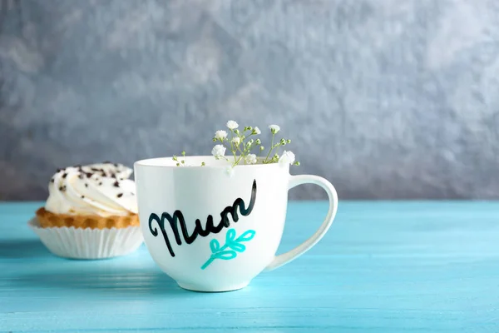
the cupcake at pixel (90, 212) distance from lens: 66.9 centimetres
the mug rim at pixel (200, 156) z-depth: 60.6 centimetres
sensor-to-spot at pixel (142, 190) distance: 55.5 centimetres
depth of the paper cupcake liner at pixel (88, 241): 64.4 centimetres
